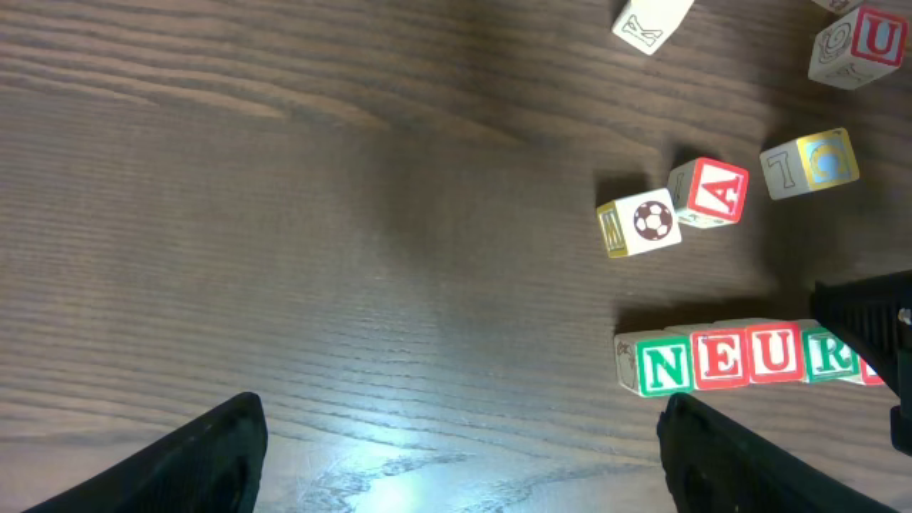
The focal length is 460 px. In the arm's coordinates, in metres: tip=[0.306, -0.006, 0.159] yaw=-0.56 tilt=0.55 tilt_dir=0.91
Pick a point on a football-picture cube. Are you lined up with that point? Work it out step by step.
Football-picture cube: at (641, 224)
Where the gripper would land: (437, 342)
Error right in the image ≈ 0.103 m
Error up in the image ≈ 0.065 m
Image right, in the arm's axes = (cos(yaw), sin(yaw)) = (cos(-0.56), sin(-0.56)) = (0.847, -0.531)
Image up, in the arm's axes = (-sin(yaw), cos(yaw)) = (0.531, 0.847)
Move = error right · image right + error up · image up = 0.103 · (0.847, -0.531) + 0.065 · (0.531, 0.847) = (0.122, 0.000) m
New position = tip + move = (0.306, -0.006) + (0.122, 0.000) = (0.428, -0.006) m
Length of the move = √(0.122² + 0.000²) = 0.122 m
Lined up (within 0.02 m)? 0.122 ≥ 0.02, so no
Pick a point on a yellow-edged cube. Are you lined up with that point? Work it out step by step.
Yellow-edged cube: at (810, 161)
Where the gripper would land: (437, 342)
Error right in the image ≈ 0.198 m
Error up in the image ≈ 0.100 m
Image right, in the arm's axes = (cos(yaw), sin(yaw)) = (cos(-0.56), sin(-0.56)) = (0.847, -0.531)
Image up, in the arm's axes = (-sin(yaw), cos(yaw)) = (0.531, 0.847)
Move = error right · image right + error up · image up = 0.198 · (0.847, -0.531) + 0.100 · (0.531, 0.847) = (0.221, -0.020) m
New position = tip + move = (0.306, -0.006) + (0.221, -0.020) = (0.527, -0.026) m
Length of the move = √(0.221² + (-0.020)²) = 0.222 m
Lined up (within 0.02 m)? 0.222 ≥ 0.02, so no
